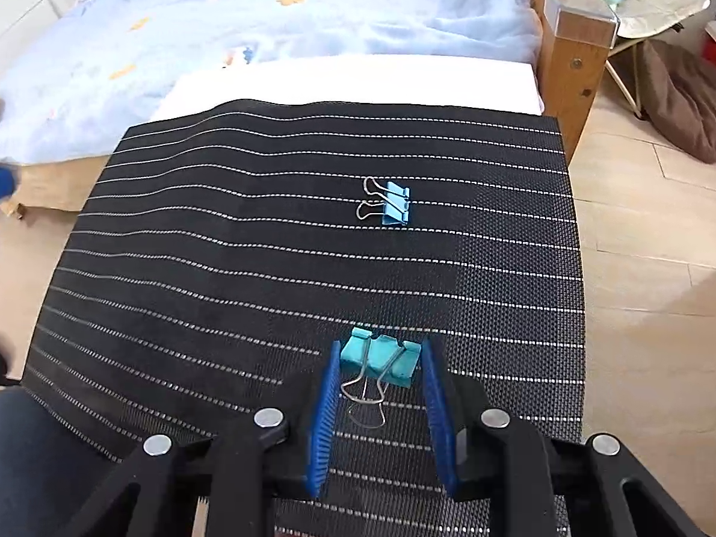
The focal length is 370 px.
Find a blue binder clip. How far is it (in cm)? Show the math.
Position in the image: (393, 203)
Edge pixels: (381, 220), (390, 180)
Size in the image = √((390 - 381)² + (220 - 180)²) = 41 px
Real size ≈ 2.5 cm
Depth = focal length × real size / size in the image = 370 × 2.5 / 41 = 22.6 cm
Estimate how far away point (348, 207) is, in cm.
23.5
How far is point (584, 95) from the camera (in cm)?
31.7
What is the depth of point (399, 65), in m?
0.307
